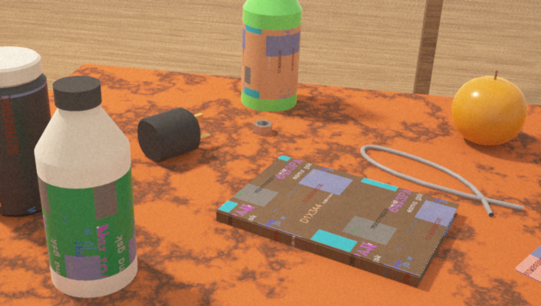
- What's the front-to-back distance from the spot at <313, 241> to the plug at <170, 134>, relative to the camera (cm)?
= 11.2
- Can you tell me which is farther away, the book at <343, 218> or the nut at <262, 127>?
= nut
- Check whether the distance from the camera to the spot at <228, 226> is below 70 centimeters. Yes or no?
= yes
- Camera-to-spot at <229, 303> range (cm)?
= 47.4
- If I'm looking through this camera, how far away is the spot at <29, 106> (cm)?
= 52.2
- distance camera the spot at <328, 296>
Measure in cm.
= 48.5
